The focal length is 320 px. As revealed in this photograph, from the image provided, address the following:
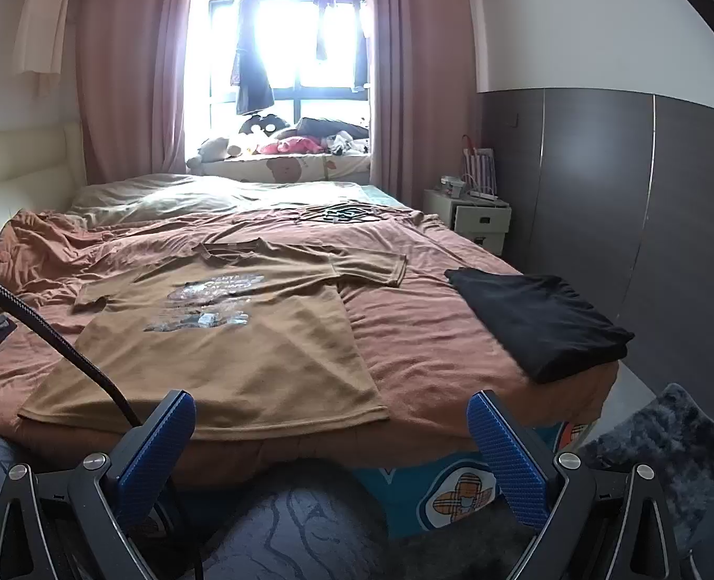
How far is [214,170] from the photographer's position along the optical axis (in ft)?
5.939

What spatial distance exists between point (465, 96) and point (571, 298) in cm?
188.3

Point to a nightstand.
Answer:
(473, 213)

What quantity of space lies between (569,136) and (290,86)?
220.5cm

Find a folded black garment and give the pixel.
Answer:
[541, 319]

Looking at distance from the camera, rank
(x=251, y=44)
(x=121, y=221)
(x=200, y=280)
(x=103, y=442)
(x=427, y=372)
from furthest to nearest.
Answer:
(x=251, y=44), (x=121, y=221), (x=200, y=280), (x=427, y=372), (x=103, y=442)

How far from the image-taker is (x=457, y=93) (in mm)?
1889

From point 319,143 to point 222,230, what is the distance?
4.368 feet

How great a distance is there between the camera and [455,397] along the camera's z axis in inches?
15.34

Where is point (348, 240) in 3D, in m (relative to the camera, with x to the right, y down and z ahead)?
(-0.023, -0.138, 0.943)

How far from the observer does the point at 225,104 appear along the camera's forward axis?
7.746 feet

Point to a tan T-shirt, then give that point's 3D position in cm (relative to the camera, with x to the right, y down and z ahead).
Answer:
(231,355), at (-17.6, 9.2, 44.7)

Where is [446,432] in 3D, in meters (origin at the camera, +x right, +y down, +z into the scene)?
(0.110, 0.169, 0.370)

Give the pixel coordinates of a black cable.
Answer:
(43, 328)

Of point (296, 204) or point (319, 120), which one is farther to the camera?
point (319, 120)

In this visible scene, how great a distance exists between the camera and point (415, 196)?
210.8 cm

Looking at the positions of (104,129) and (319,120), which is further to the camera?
(319,120)

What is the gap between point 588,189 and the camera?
131.9cm

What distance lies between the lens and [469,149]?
1.948 m

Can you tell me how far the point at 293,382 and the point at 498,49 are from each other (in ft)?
7.825

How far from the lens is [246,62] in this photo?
1.772 meters
